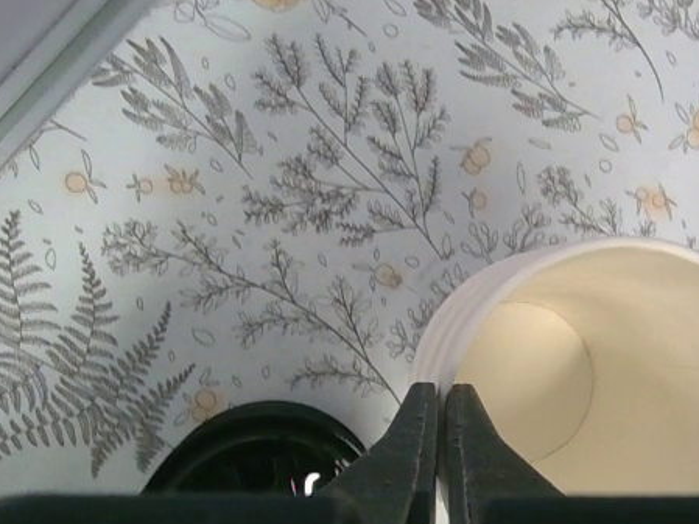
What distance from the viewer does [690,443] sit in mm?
163

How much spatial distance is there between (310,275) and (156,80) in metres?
0.106

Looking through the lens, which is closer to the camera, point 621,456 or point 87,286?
point 621,456

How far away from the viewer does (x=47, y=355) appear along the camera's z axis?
298 mm

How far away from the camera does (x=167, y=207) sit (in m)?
0.303

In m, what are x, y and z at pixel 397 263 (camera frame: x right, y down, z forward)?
(0.023, 0.001, 0.302)

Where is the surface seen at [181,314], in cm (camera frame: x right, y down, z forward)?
(-7.0, 2.3, 30.0)

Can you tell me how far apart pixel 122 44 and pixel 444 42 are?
13.9cm

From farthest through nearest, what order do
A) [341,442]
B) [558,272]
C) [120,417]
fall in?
1. [120,417]
2. [341,442]
3. [558,272]

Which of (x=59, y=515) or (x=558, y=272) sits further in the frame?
(x=558, y=272)

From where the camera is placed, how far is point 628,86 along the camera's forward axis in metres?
0.310

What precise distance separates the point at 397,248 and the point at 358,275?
0.84 inches

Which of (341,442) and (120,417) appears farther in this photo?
(120,417)

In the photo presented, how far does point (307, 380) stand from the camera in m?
0.298

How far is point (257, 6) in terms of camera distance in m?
0.311

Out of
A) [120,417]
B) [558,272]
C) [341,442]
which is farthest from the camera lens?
[120,417]

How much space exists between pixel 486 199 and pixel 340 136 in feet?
0.235

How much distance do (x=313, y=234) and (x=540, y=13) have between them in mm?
149

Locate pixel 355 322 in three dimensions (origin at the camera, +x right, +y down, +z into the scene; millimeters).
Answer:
(4, 27, 300)

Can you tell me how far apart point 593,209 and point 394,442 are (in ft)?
0.767

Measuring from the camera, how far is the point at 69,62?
1.013 feet

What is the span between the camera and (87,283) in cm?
30.1

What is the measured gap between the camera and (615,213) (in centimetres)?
30.5
